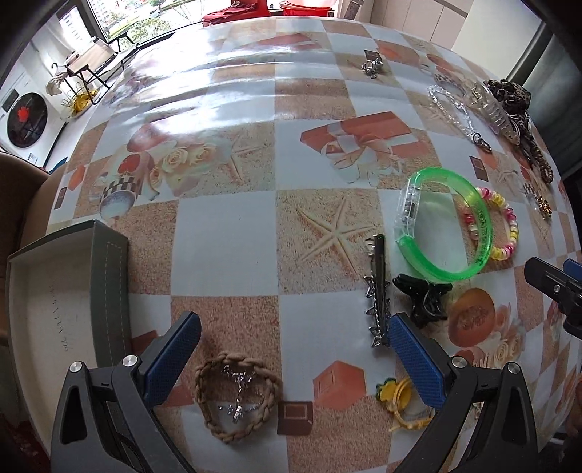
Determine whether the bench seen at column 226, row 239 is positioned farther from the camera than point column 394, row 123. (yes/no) no
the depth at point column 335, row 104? 15.8 cm, roughly.
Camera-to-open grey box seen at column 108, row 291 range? 9.6 cm from the camera.
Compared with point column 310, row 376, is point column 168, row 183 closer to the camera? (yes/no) no
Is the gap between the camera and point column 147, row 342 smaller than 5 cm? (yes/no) no
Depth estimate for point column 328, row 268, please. Point column 328, row 268 sits about 12.5 cm away.
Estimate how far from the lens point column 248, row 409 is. The depth is 10.3 cm.
